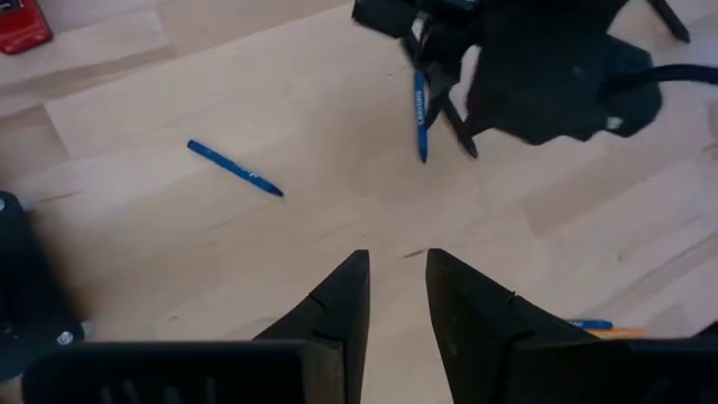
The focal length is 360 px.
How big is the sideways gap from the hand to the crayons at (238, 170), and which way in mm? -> left: 116
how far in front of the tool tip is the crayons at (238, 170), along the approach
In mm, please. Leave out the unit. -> 202
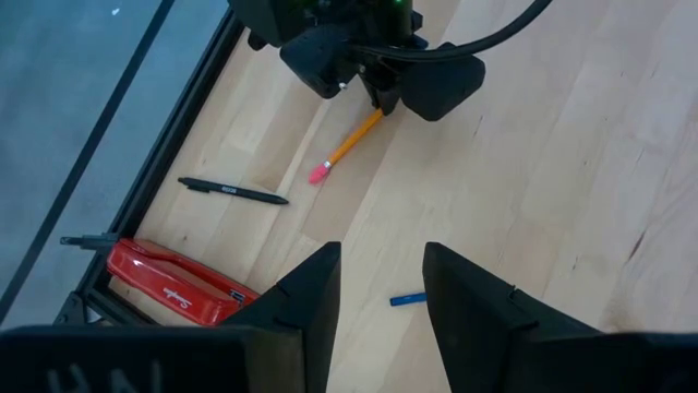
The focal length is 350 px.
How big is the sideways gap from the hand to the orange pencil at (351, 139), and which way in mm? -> left: 12
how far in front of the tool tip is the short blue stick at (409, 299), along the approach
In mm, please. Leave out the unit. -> 187
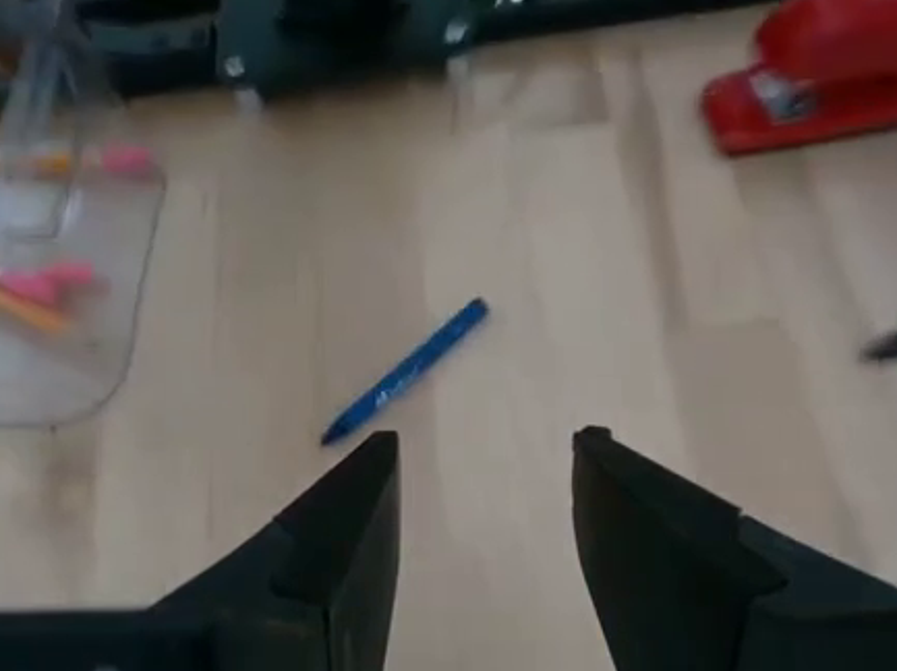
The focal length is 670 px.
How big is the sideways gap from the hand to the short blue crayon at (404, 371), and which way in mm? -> left: 23
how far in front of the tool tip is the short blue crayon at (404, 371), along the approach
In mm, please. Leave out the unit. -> 160
